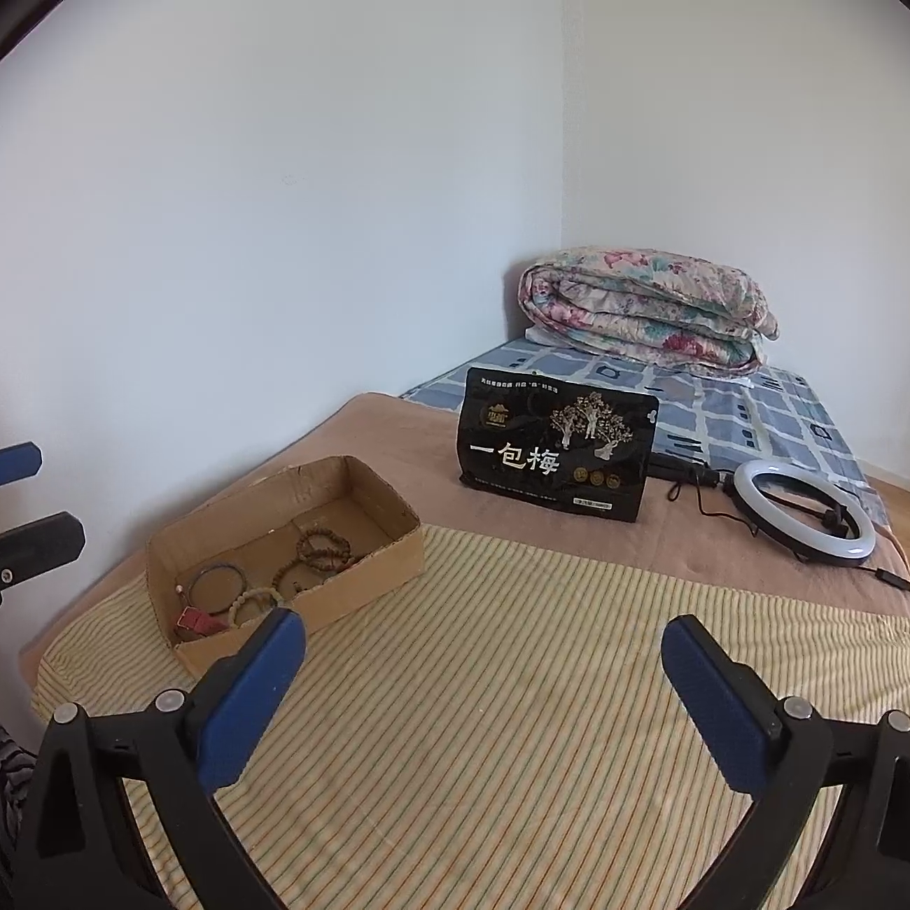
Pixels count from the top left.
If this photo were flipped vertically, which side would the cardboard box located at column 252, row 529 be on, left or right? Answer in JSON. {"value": "left"}
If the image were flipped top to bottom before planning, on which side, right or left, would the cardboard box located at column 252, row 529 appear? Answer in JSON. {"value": "left"}
